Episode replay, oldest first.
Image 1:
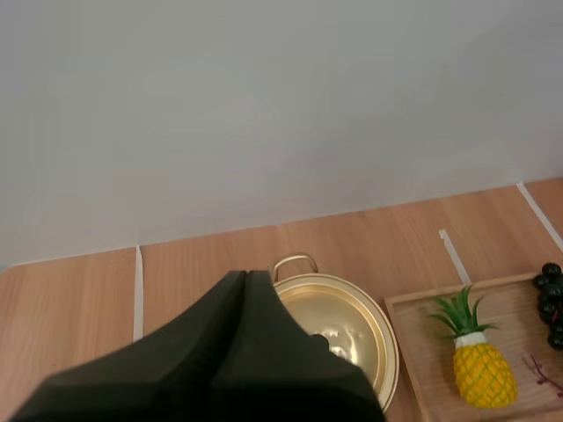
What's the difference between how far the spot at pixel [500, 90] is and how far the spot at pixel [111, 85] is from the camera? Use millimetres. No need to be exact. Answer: 90 mm.
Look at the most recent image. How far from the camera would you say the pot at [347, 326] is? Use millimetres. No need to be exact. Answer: 373 mm.
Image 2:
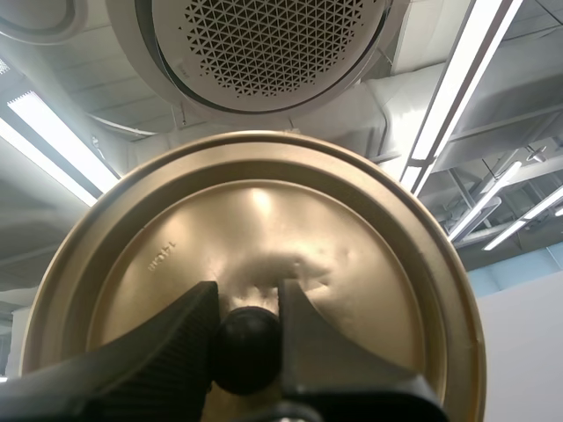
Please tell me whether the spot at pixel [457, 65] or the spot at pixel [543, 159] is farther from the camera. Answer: The spot at pixel [543, 159].
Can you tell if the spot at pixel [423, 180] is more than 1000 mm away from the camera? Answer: Yes.
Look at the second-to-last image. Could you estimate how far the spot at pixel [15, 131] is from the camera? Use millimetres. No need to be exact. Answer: 305 mm.
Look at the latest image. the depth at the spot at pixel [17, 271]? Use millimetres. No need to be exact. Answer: 2479 mm.
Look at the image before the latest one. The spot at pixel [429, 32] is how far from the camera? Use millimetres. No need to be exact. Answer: 299 mm.
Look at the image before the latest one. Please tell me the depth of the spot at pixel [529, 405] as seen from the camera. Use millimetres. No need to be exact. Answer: 384 mm.
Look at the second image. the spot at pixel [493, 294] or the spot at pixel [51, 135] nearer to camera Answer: The spot at pixel [493, 294].
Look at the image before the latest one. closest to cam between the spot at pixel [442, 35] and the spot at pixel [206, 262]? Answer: The spot at pixel [442, 35].
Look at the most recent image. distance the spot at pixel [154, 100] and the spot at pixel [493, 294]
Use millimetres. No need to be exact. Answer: 2771 mm.
